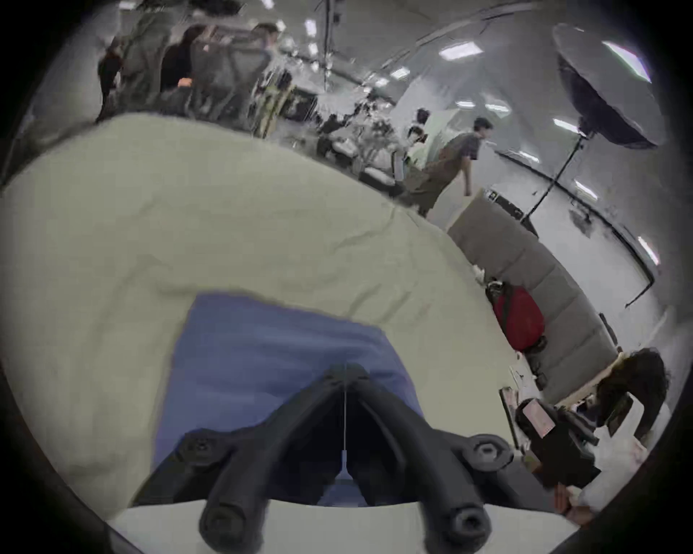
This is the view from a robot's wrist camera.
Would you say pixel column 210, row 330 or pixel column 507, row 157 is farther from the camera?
pixel column 507, row 157
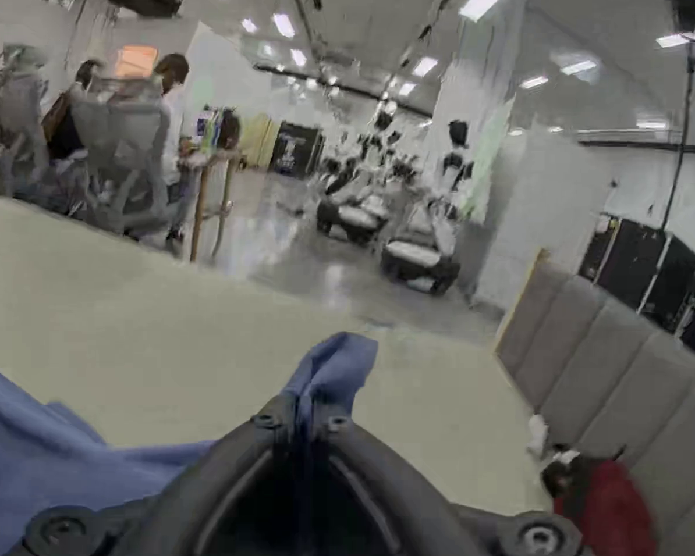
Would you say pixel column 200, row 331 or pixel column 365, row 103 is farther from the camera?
pixel column 365, row 103
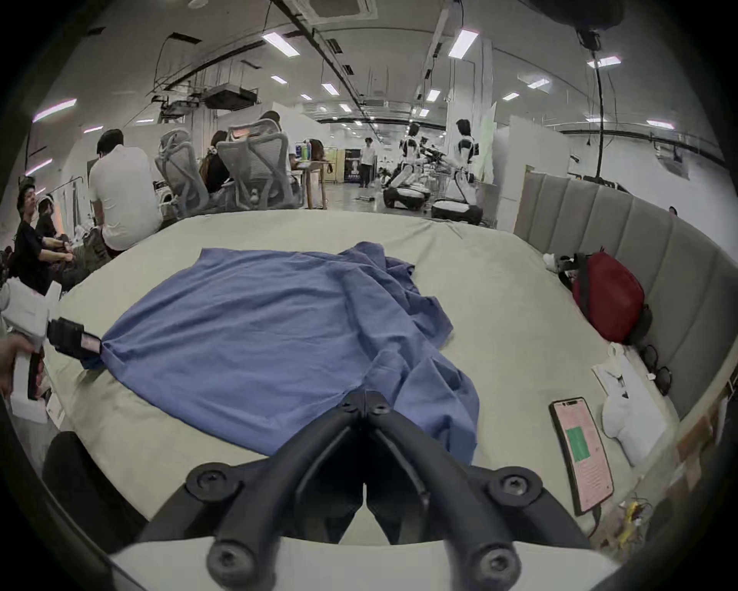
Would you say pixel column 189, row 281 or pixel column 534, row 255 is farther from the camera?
pixel column 534, row 255
